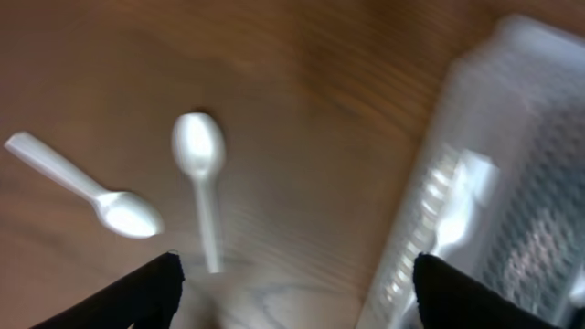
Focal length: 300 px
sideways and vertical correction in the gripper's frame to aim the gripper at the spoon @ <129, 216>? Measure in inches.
The gripper should go 6.7in to the left and 4.3in down.
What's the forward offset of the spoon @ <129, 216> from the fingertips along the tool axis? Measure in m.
0.179m.
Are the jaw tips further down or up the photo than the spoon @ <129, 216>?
In the photo, the jaw tips appear further down.
